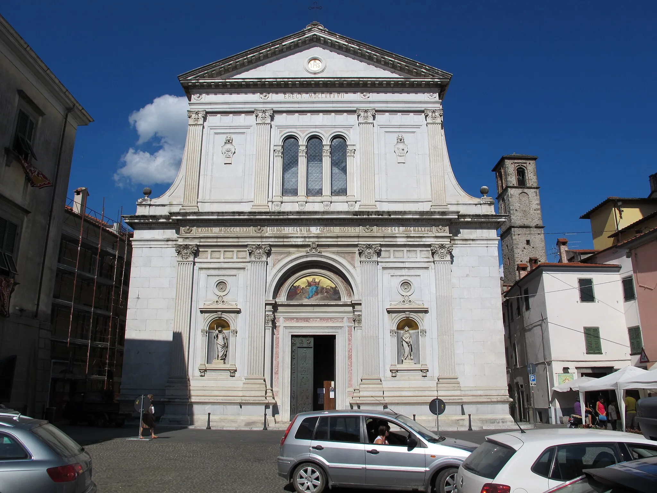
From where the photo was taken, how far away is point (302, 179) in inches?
1134

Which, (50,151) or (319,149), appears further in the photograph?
(319,149)

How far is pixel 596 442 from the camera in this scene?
721 cm

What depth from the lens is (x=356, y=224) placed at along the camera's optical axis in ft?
90.7

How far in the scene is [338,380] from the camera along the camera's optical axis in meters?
26.4

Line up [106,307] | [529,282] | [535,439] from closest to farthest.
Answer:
[535,439] < [529,282] < [106,307]

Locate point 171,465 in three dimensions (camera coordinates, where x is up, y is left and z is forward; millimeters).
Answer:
(-5332, 3826, 13734)

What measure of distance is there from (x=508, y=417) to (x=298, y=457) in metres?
17.3

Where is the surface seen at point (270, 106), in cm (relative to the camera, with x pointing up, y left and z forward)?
(740, 303, 2977)

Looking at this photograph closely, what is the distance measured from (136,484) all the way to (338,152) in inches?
833

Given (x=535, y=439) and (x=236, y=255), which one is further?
(x=236, y=255)

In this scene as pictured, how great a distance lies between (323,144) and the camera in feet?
96.5

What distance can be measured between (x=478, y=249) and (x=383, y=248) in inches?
187

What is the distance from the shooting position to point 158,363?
86.9 feet

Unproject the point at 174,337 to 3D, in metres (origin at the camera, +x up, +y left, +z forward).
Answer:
(-4.23, 7.21, 26.38)

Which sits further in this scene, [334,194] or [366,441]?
[334,194]

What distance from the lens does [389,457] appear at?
1059 cm

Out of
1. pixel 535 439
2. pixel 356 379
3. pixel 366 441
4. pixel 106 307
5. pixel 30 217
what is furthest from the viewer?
pixel 106 307

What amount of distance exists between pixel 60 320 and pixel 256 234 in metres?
16.0

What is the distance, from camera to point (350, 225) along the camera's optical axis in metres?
27.7

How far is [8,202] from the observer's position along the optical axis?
17.4 m

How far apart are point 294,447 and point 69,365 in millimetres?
28508

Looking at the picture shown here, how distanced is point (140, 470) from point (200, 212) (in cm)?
1611
